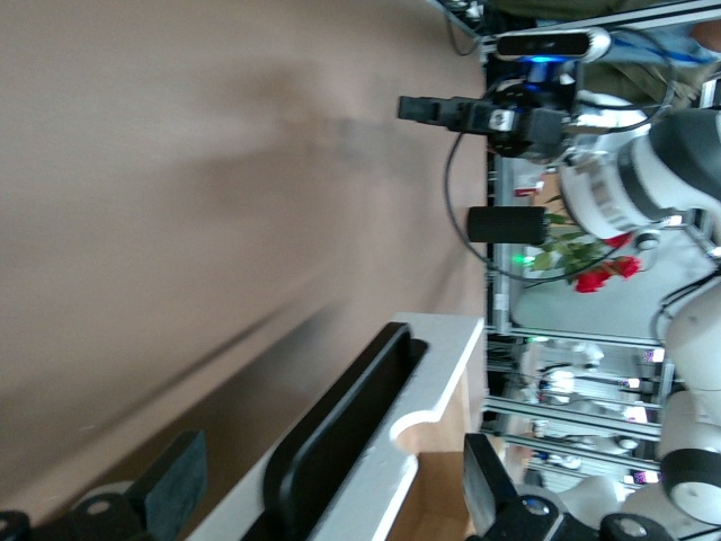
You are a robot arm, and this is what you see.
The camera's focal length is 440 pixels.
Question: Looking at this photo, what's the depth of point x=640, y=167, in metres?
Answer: 0.410m.

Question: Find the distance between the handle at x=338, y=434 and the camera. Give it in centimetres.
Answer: 21.9cm.

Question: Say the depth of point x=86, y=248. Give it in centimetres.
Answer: 25.8cm.

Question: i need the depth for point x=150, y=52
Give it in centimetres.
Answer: 28.6cm.

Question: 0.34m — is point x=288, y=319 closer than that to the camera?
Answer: No.

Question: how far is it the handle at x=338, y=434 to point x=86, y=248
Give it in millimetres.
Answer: 185mm.

